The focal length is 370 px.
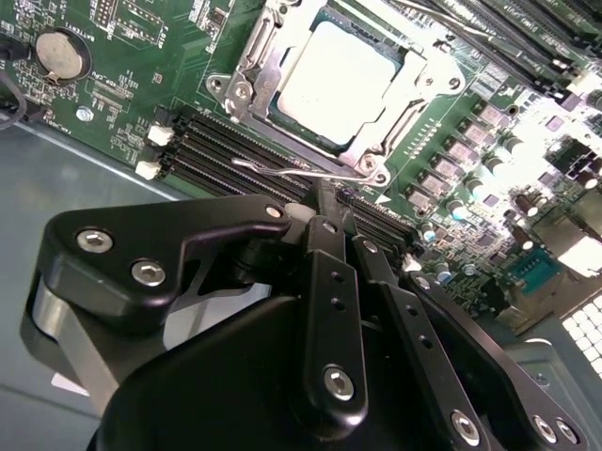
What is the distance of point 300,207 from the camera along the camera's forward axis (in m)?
0.131

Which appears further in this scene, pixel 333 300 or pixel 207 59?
pixel 207 59

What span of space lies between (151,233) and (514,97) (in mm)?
171

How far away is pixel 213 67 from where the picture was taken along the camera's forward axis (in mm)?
170

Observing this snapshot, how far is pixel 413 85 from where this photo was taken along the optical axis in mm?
166

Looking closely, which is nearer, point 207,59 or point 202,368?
point 202,368

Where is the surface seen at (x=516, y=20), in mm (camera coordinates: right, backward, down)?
(89, -152, -84)

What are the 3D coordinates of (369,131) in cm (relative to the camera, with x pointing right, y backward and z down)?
(3.3, -17.5, -4.4)

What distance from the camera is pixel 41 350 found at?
0.077 m

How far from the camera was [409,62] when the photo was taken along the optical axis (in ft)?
0.519

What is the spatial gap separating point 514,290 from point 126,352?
0.742 ft

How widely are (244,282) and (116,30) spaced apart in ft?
0.439

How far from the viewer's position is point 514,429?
0.078 metres

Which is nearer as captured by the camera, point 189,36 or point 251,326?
point 251,326

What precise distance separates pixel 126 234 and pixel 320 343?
4.5cm

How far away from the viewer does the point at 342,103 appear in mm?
168

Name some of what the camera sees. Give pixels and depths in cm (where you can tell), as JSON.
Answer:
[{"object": "cpu cover", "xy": [268, 71], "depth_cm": 16.3}, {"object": "green motherboard", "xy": [122, 85], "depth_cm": 17.6}, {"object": "thin silver wire locking lever", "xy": [303, 172]}]

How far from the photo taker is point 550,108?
0.173 metres
